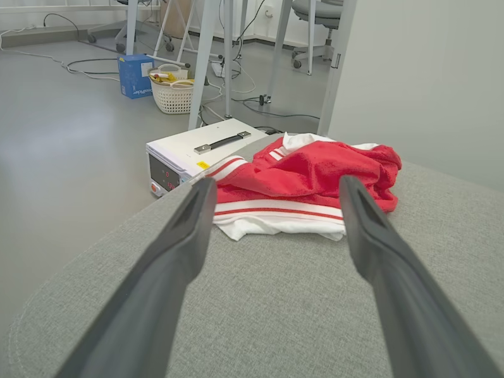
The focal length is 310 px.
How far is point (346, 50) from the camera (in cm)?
71.3
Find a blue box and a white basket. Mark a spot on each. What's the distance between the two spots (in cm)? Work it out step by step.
Blue box: pixel (135, 65), depth ≈ 151.1 cm
White basket: pixel (171, 93), depth ≈ 139.3 cm
Difference in the image plane ≈ 27.8 cm
Depth difference = 151.1 - 139.3 = 11.8 cm
Straight-line distance = √(difference in the image plane² + depth difference²) = √(27.8² + 11.8²) = 30.2 cm
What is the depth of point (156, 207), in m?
0.36
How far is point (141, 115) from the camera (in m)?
1.45
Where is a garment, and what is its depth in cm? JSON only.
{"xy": [278, 190], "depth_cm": 30.2}
